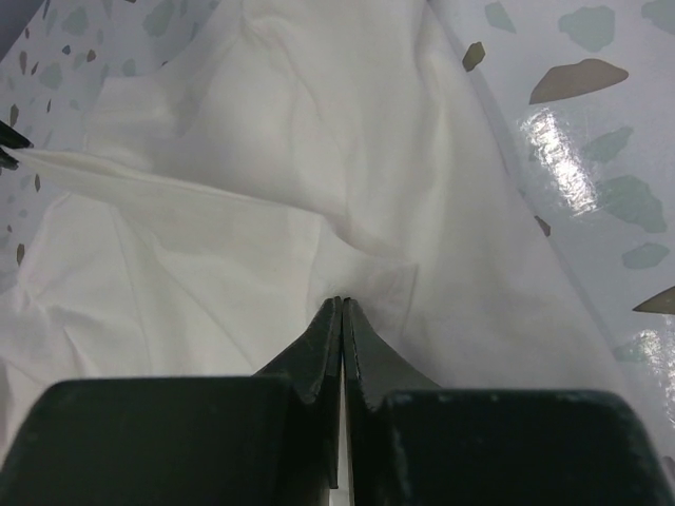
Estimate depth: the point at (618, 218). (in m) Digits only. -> 0.125
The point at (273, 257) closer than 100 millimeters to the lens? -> Nope.
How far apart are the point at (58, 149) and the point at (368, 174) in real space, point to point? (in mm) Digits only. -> 255
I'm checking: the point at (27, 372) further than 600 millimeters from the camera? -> Nope.
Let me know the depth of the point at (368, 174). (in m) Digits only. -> 0.160
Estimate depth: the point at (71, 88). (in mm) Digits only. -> 288
